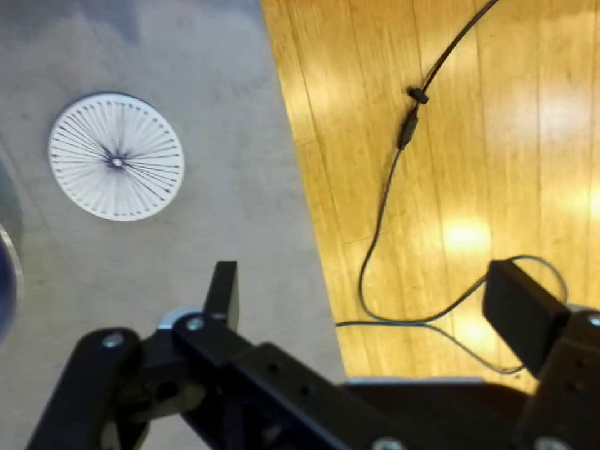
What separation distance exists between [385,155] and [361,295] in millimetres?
466

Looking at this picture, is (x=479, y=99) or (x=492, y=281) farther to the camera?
(x=479, y=99)

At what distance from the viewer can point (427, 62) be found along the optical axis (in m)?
1.22

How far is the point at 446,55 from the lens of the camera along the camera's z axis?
1209 mm

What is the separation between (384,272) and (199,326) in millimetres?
1393

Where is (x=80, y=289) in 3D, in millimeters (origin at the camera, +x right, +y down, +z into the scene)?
(-202, 59, 411)

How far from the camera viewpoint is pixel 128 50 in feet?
1.09

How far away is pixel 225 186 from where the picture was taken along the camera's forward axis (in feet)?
1.26

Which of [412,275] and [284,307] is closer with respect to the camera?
[284,307]

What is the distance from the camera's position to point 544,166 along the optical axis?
1.36 m

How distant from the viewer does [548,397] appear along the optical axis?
8.3 centimetres

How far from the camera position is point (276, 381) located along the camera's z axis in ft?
0.29

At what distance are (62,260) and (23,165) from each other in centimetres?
8.9

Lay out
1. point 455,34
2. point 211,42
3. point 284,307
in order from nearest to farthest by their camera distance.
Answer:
1. point 211,42
2. point 284,307
3. point 455,34

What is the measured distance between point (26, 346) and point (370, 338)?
1.28m

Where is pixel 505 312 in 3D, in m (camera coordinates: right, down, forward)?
(0.065, 0.028, 0.150)

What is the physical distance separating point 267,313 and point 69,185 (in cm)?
21.2

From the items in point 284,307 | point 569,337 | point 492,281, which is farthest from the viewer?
point 284,307

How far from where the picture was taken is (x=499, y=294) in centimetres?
15.5

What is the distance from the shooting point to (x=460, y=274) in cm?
149.5

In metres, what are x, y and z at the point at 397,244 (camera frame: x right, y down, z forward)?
(0.300, 0.059, 1.432)

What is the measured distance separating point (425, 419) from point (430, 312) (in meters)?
1.53
